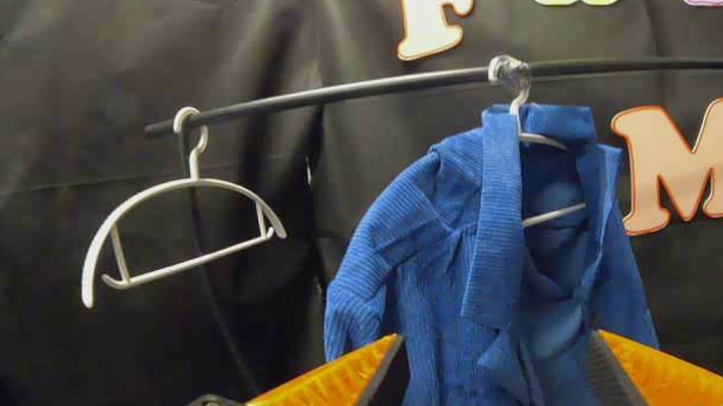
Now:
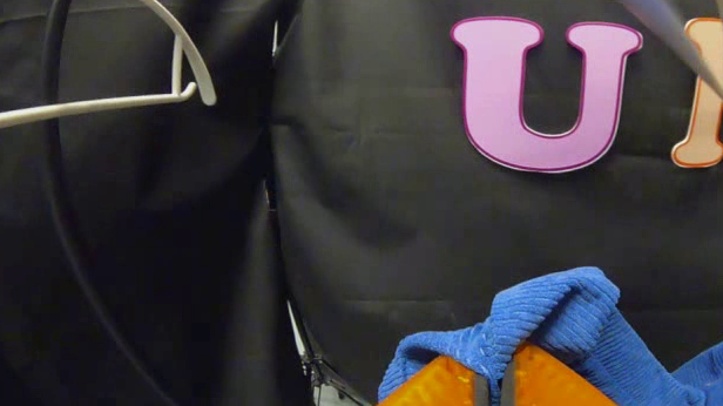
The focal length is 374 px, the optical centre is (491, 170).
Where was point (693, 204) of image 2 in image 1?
[653, 262]
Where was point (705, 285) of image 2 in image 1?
[684, 325]
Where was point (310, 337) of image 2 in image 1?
hidden
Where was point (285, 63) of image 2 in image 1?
[320, 190]
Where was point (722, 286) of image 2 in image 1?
[701, 324]
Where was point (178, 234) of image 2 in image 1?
[257, 317]
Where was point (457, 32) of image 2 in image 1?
hidden
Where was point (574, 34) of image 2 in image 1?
hidden
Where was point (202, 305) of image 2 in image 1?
[276, 369]
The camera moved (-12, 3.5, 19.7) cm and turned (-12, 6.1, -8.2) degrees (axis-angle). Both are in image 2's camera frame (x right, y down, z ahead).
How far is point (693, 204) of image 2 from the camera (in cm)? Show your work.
Match in image 1: (653, 262)
Lens distortion: too large to triangulate
Estimated depth ≈ 61.2 cm
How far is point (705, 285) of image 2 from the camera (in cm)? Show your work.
Match in image 1: (684, 325)
Lens distortion: too large to triangulate
Estimated depth ≈ 64.0 cm
